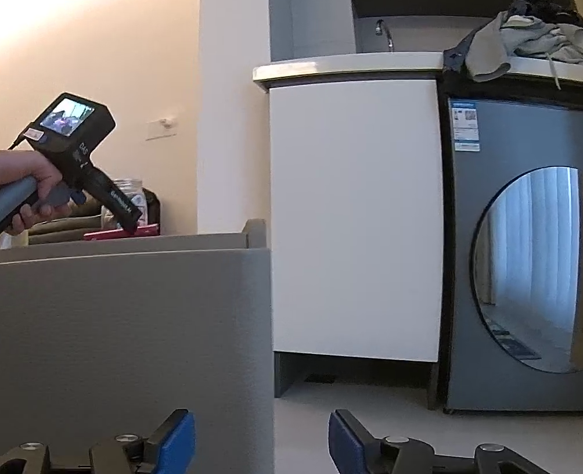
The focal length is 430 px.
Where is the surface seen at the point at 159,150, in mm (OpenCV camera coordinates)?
(-602, -419, 1941)

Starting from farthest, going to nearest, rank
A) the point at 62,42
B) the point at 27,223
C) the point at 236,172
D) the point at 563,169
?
the point at 62,42, the point at 236,172, the point at 563,169, the point at 27,223

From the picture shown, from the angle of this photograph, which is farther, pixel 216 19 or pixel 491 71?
pixel 216 19

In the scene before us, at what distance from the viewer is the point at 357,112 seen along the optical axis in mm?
1110

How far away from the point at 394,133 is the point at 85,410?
104.4 centimetres

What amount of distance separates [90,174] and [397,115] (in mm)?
847

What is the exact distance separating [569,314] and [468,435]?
400 millimetres

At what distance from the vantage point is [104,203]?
46.8 centimetres

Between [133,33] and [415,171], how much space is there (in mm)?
1715

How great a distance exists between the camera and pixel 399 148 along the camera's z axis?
3.542 feet

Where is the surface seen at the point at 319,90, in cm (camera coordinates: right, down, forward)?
(7.8, -40.1, 113.7)

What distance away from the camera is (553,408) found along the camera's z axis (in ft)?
3.014

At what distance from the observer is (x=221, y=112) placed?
1335 millimetres

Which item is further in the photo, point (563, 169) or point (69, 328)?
point (563, 169)

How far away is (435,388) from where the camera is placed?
3.444ft

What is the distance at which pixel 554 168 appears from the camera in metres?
0.927

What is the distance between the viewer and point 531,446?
31.12 inches

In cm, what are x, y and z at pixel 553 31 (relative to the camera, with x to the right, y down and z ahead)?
(73.8, -62.1, 96.7)

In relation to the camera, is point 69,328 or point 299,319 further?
point 299,319

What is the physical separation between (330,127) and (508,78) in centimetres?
49.8

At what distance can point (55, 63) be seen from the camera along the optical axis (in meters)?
2.140

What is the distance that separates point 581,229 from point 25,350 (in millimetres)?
1130

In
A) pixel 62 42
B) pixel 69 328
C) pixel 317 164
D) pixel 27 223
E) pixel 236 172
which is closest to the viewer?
pixel 69 328
